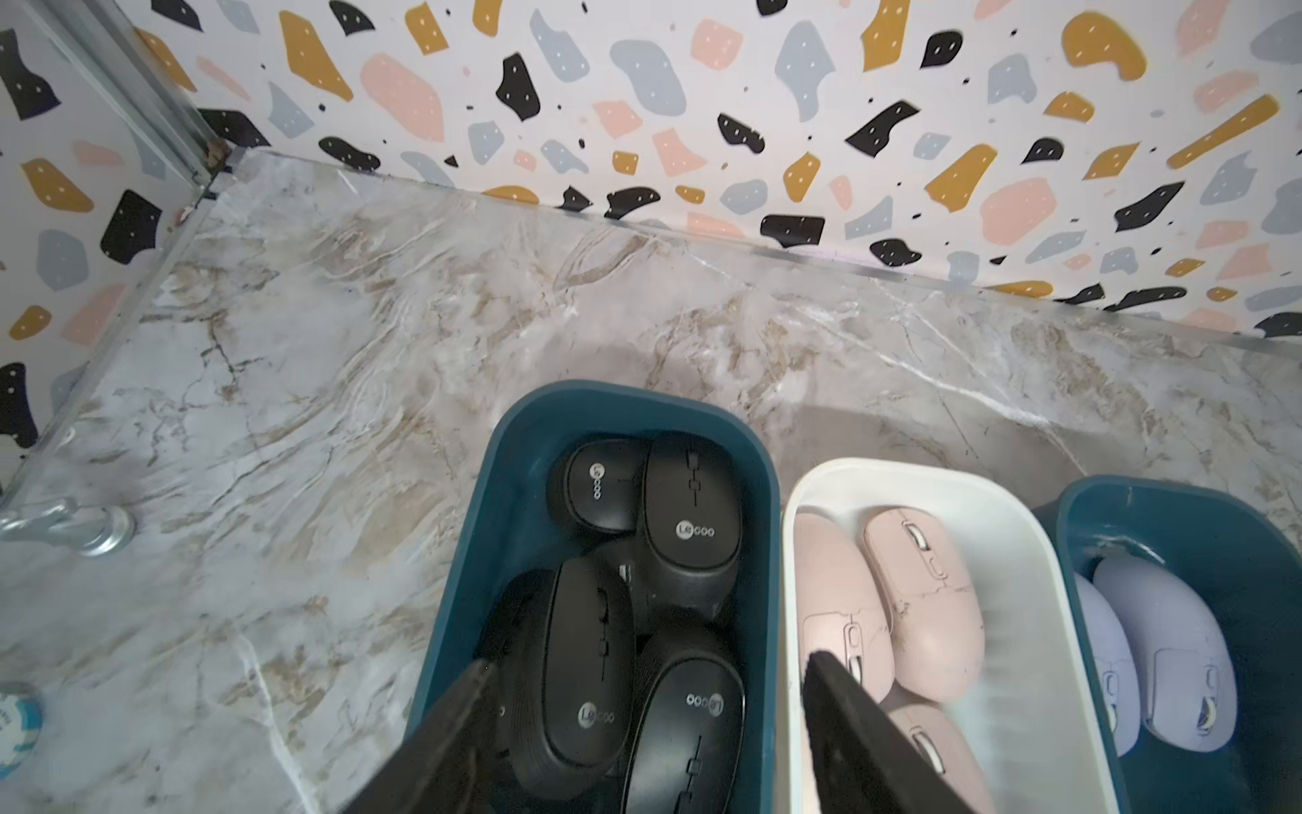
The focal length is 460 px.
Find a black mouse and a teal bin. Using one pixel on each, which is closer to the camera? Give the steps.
Black mouse: pixel (689, 693), depth ≈ 22.2 cm
Teal bin: pixel (513, 540), depth ≈ 28.7 cm
Compare the depths: 22.2 < 28.7
Answer: black mouse
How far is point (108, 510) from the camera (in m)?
0.269
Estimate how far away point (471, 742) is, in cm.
8.0
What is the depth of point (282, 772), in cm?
24.2
